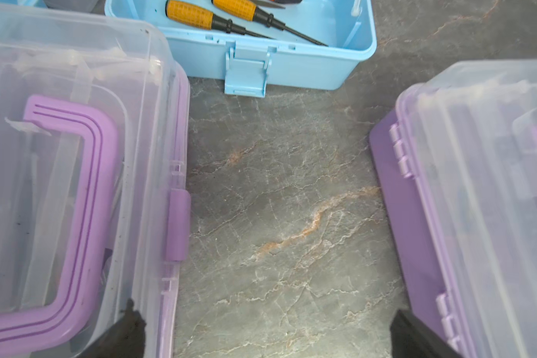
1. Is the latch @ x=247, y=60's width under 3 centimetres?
no
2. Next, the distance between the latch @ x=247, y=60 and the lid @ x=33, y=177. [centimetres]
20.5 centimetres
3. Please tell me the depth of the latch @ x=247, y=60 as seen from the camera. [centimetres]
27.2 centimetres
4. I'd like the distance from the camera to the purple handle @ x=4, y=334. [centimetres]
12.2 centimetres
